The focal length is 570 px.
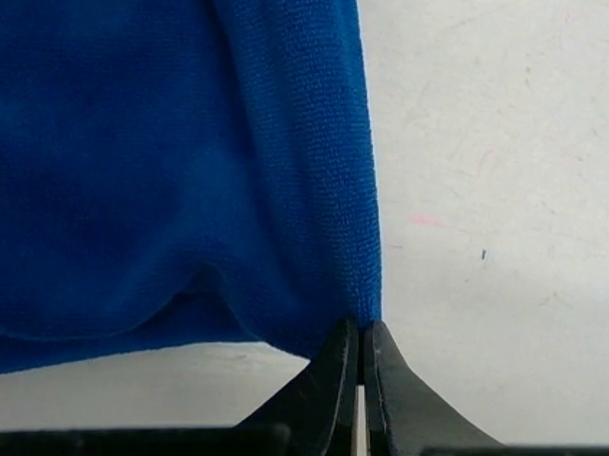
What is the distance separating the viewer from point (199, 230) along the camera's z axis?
0.170 m

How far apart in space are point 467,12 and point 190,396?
0.171 meters

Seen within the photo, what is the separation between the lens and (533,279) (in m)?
0.241

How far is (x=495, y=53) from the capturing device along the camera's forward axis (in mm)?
219

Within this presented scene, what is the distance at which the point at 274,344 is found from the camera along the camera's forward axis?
16.7 centimetres

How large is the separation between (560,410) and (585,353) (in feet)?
0.101

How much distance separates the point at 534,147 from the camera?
23.2 centimetres

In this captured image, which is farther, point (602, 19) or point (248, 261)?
point (602, 19)

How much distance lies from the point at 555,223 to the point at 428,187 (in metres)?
0.070

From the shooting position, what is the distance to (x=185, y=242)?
6.71 inches

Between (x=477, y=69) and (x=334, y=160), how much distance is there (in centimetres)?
9.8

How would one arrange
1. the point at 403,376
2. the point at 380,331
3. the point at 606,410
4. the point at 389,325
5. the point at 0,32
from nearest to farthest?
the point at 403,376 → the point at 380,331 → the point at 0,32 → the point at 389,325 → the point at 606,410

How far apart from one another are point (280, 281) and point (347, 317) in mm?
25

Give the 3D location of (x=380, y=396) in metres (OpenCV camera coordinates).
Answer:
(0.013, 0.028, 0.092)

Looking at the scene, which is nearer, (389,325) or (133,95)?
(133,95)

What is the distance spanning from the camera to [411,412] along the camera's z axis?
8.4 cm

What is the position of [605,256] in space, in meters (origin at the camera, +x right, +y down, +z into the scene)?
(0.144, 0.013, 0.256)

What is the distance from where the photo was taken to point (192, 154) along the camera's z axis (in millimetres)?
174

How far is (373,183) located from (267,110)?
0.116ft

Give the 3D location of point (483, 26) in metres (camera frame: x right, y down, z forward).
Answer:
(0.068, -0.077, 0.215)

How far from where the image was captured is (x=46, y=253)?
0.164 m

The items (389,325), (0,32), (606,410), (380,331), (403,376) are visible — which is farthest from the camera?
(606,410)

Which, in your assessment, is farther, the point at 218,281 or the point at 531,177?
the point at 531,177
